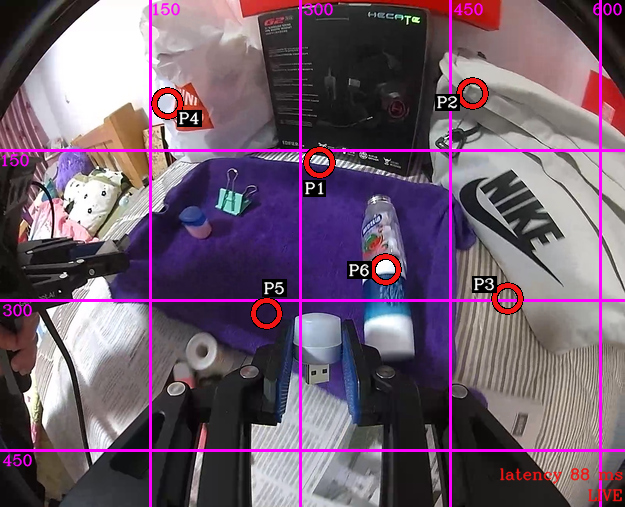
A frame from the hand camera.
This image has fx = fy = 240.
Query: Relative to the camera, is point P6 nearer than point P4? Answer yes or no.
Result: yes
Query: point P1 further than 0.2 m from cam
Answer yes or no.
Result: yes
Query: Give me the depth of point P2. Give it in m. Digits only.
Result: 0.144
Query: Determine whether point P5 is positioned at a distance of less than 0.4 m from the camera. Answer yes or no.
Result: yes
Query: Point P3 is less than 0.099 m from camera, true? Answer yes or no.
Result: no
